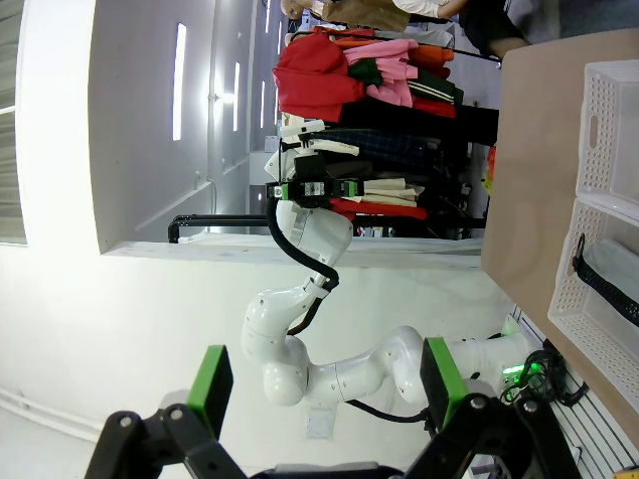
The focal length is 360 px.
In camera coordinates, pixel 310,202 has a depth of 0.60 m.
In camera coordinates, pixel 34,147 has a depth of 1.62 m.
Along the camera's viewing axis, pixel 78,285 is 1.90 m out.
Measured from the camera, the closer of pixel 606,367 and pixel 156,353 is pixel 606,367.
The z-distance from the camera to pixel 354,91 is 1.63 m.
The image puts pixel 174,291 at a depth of 1.91 m.
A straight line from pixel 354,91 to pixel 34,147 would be 1.84 m long.
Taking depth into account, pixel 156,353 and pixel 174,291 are 0.48 m apart.
